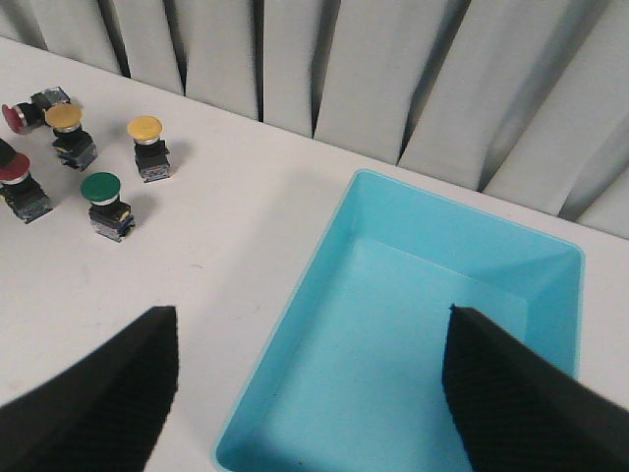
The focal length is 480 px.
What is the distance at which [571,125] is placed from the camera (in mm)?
530

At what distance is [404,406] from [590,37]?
0.388 meters

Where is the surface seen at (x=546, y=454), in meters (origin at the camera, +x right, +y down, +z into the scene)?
(0.035, 0.034, 0.072)

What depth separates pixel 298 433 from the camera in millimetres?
439

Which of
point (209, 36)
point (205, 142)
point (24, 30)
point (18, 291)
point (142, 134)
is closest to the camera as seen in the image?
point (18, 291)

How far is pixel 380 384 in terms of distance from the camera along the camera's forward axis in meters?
0.473

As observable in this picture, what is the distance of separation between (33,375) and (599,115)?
24.20 inches

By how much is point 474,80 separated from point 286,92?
0.239m

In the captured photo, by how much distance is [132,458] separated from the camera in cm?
9.0

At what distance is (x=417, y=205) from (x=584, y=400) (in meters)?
0.450

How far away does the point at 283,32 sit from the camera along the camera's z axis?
1.829ft

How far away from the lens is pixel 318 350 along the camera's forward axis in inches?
19.18

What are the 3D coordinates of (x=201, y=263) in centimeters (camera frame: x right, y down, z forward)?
(-12.3, 4.3, 54.5)

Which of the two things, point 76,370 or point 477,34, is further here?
point 477,34

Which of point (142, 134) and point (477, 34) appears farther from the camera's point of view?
point (142, 134)

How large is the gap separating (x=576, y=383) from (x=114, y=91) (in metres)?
0.736

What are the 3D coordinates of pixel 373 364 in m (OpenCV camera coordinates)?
(0.063, 0.140, 0.484)

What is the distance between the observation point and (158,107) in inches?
27.29

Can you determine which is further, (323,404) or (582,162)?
(582,162)

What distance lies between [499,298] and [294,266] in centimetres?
23.5

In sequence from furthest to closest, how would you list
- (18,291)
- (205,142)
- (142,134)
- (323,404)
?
(205,142), (142,134), (18,291), (323,404)

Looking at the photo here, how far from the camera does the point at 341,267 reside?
0.550m

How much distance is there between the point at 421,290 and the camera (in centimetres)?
54.5
